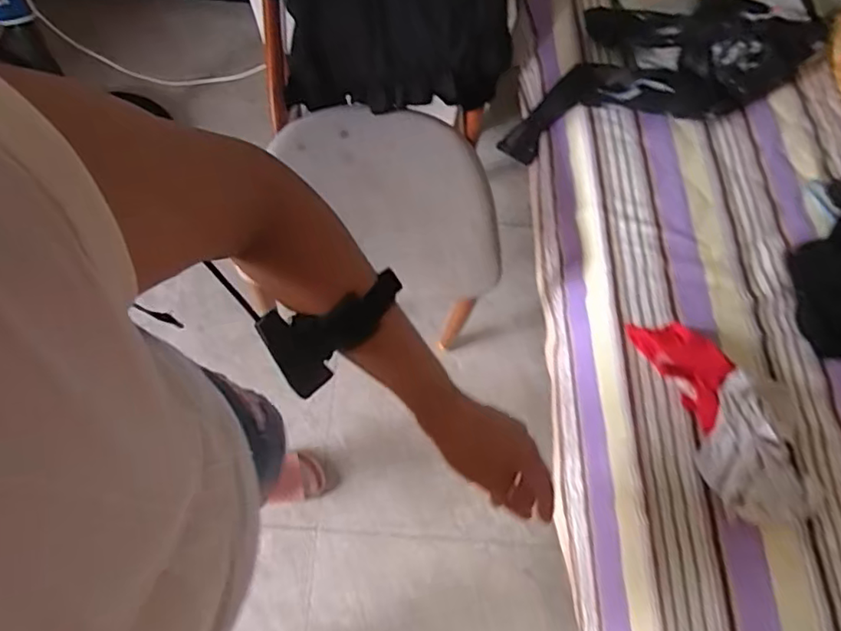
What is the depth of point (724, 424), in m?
0.967
